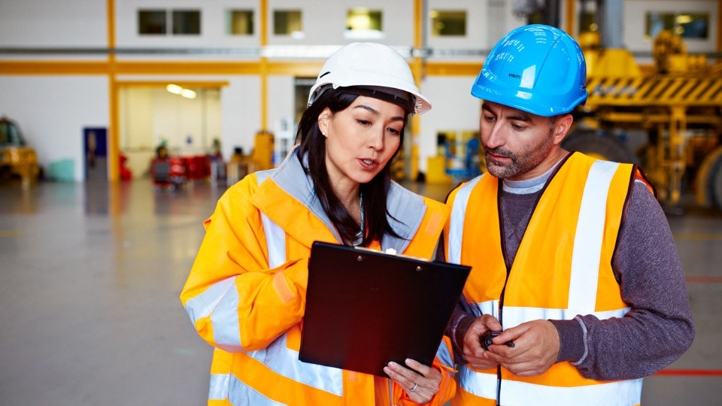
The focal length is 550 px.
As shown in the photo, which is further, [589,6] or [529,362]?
[589,6]

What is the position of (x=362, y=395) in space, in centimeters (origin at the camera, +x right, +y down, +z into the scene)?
(0, 51, 145)

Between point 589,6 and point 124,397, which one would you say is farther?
point 589,6

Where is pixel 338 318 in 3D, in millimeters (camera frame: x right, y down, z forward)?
(-51, 263, 1257)

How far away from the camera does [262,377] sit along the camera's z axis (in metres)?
1.47

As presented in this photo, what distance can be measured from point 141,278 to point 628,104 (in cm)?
816

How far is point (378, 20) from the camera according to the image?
19375mm

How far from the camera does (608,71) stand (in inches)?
360

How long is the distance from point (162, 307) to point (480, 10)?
1723 centimetres

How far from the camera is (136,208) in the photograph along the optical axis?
448 inches

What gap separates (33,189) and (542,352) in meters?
18.1

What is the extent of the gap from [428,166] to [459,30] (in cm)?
495

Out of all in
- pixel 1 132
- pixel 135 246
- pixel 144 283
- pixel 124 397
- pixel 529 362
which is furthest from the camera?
pixel 1 132

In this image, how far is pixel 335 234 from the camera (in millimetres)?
1527

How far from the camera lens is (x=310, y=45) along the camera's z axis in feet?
63.3

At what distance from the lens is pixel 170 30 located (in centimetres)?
1945

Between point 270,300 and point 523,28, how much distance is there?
100 centimetres

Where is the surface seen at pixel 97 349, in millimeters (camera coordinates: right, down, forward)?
(-1811, 1005, 3787)

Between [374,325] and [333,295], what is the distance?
0.41 ft

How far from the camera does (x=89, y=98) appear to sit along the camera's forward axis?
65.1 ft

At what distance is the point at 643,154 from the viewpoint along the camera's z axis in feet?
42.0

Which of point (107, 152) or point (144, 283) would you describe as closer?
point (144, 283)

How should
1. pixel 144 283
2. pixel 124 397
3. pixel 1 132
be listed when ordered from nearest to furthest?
1. pixel 124 397
2. pixel 144 283
3. pixel 1 132
